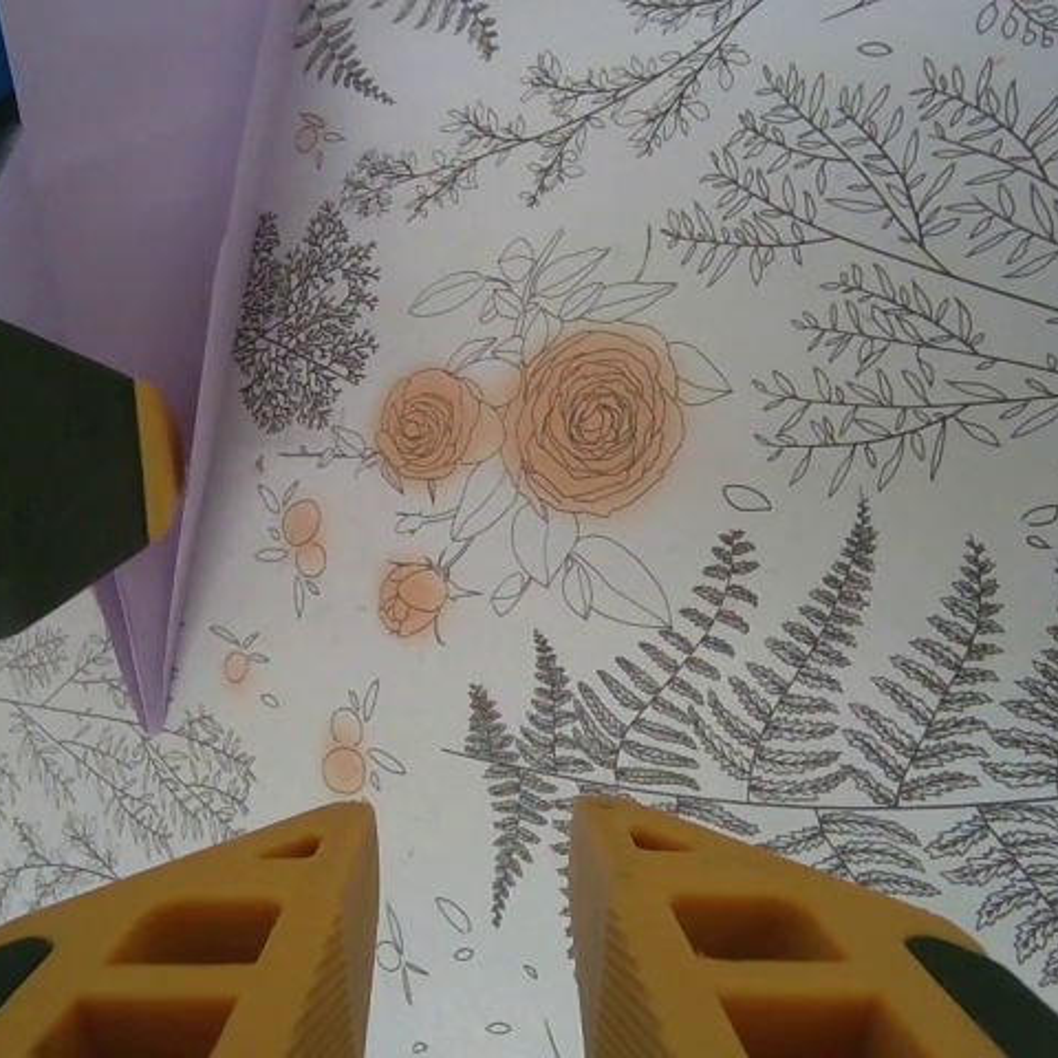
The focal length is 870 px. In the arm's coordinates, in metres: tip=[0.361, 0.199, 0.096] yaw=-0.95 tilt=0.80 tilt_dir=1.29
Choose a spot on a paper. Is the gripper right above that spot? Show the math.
Paper: pixel (131, 192)
Going straight down, the gripper lands at: (709, 761)
Error right in the picture ≈ -0.161 m
Error up in the picture ≈ 0.156 m
Picture right, in the arm's axes = (cos(yaw), sin(yaw)) = (cos(-0.95), sin(-0.95)) = (0.582, -0.813)
Picture up, in the arm's axes = (-sin(yaw), cos(yaw)) = (0.813, 0.582)
Move = error right × picture right + error up × picture up = -0.161 × (0.582, -0.813) + 0.156 × (0.813, 0.582) = (0.033, 0.222) m
Target = tip + move = (0.361, 0.199) + (0.033, 0.222) = (0.394, 0.421) m
Length of the move = √(0.033² + 0.222²) = 0.224 m
Lined up (within 0.02 m)? 0.224 ≥ 0.02, so no
